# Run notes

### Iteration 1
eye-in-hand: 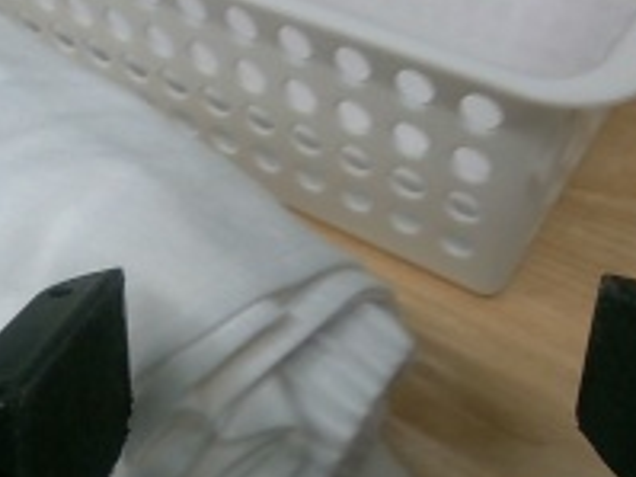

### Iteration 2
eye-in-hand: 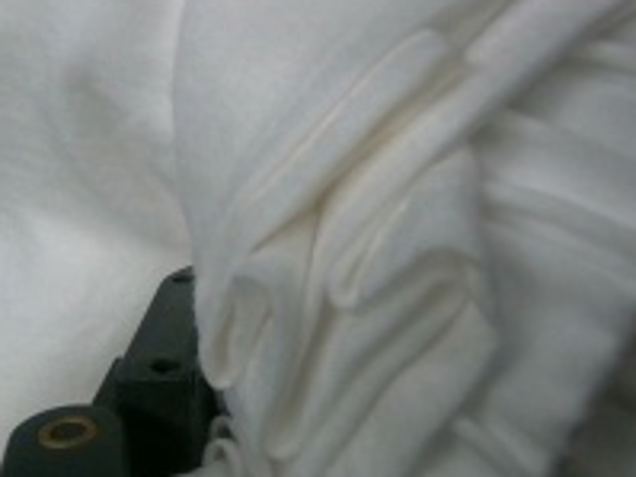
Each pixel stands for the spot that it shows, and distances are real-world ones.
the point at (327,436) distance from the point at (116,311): 6.9 cm
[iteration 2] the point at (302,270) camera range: 6.4 cm
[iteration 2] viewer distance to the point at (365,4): 6.7 cm
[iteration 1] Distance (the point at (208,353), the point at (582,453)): 10.9 cm
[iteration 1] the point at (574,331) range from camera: 19.2 cm
